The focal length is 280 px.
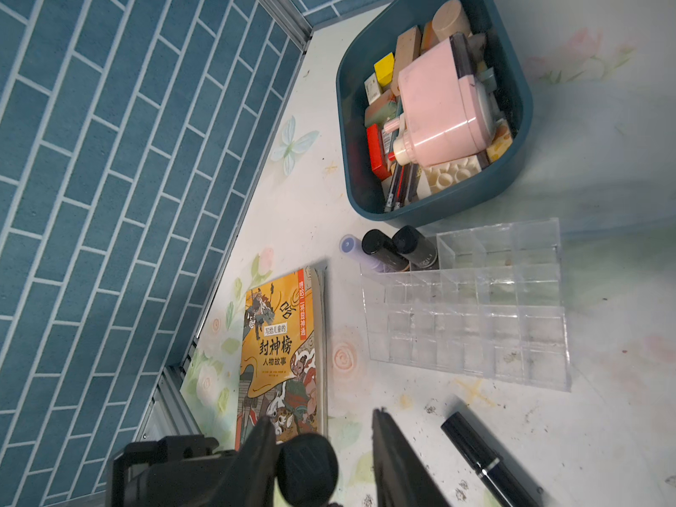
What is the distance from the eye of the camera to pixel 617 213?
22.9 cm

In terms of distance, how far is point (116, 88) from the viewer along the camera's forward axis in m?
0.42

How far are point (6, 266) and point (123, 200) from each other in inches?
6.85

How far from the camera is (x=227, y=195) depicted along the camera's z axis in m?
0.58

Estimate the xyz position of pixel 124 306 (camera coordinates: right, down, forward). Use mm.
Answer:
(-398, 91, 495)

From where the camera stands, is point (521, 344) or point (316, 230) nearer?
point (521, 344)

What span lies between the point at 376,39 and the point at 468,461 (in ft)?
1.38

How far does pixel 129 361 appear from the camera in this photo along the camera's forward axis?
527 mm

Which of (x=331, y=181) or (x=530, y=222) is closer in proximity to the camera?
(x=530, y=222)

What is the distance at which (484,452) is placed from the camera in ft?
0.73

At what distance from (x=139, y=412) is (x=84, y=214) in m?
0.40

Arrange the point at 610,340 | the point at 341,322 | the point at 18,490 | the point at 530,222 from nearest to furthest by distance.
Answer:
the point at 610,340 → the point at 530,222 → the point at 341,322 → the point at 18,490

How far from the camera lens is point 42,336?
1.384 feet

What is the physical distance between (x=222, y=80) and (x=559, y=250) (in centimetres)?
56.8

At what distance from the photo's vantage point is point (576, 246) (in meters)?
0.24

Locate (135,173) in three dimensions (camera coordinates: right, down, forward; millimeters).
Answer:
(-344, -126, 461)

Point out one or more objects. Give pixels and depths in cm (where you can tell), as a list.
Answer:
- loose lipstick (486, 456): 22.0 cm
- organizer (474, 325): 26.0 cm
- table (631, 395): 19.8 cm
- orange book (280, 351): 37.2 cm
- lavender lipstick (347, 243)
- teal tray (522, 131): 21.9 cm

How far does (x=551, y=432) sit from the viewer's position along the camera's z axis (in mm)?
214
